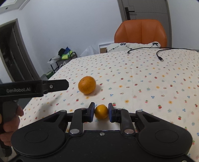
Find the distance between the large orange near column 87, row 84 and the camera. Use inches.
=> approximately 8.1 inches
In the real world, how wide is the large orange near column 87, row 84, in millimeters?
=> approximately 44 millimeters
